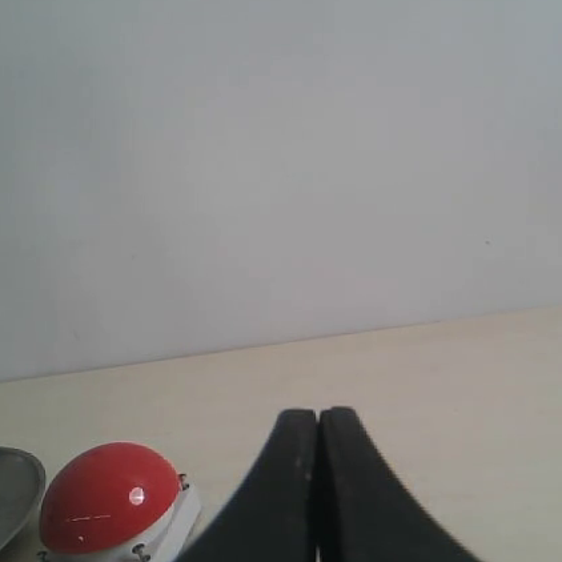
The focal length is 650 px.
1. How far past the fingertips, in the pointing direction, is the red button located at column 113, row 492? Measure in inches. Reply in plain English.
The along-axis distance from the fingertips to the red button located at column 113, row 492 works out to 9.4 inches.
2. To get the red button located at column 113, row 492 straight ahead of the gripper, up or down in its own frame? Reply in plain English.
To aim directly at the red button located at column 113, row 492, the end effector must shift, in its own frame, down.
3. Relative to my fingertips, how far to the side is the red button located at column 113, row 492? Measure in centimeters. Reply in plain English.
Measured left/right from the fingertips, the red button located at column 113, row 492 sits 12.1 centimeters left.
